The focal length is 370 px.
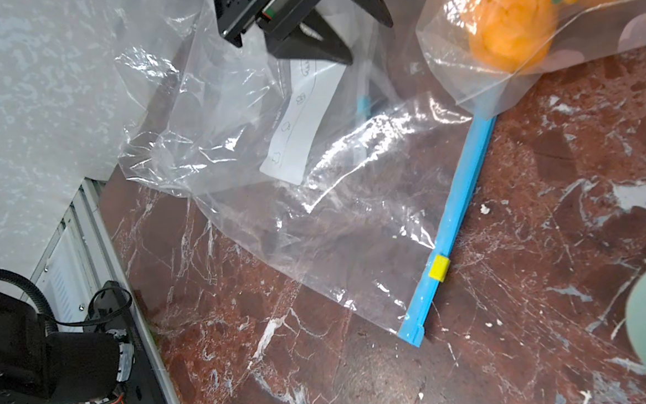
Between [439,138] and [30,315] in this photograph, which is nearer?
[439,138]

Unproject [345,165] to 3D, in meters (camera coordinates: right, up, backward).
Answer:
(0.020, 0.026, -0.301)

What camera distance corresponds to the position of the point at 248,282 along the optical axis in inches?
13.48

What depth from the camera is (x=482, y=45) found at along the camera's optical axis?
0.176 m

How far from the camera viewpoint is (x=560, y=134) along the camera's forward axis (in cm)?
20.1

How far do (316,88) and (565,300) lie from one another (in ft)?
0.836

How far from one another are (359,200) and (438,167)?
66 mm

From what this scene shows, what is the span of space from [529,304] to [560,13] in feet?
0.439

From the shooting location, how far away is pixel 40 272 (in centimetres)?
65.5

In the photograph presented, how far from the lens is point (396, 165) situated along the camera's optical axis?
27.1 centimetres

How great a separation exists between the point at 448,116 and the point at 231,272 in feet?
0.761

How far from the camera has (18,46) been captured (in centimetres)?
54.1

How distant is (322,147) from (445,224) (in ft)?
0.430

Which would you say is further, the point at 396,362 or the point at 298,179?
the point at 298,179

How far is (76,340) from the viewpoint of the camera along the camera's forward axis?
1.272 feet

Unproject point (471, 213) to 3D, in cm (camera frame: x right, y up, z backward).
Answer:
(9.4, -0.7, -22.4)

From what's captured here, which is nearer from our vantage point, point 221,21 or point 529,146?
point 529,146

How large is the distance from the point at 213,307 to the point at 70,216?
0.394 m

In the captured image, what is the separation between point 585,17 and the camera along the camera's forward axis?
152mm

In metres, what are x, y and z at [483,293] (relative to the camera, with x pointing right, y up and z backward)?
(0.096, -0.051, -0.205)

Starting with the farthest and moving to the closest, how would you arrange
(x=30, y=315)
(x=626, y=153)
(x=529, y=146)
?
(x=30, y=315), (x=529, y=146), (x=626, y=153)

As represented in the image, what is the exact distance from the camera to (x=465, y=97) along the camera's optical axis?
7.61 inches

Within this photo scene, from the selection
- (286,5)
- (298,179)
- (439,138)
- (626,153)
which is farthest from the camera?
(298,179)
